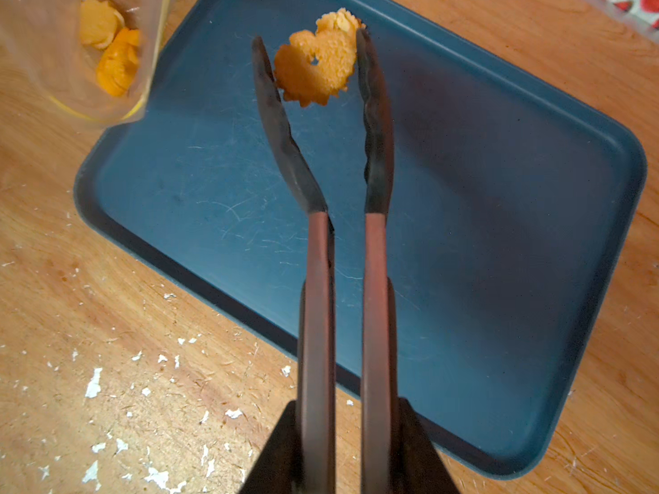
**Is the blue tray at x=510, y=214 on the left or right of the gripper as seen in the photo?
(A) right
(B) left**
A

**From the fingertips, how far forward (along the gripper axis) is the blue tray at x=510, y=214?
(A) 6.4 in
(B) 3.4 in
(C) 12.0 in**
A

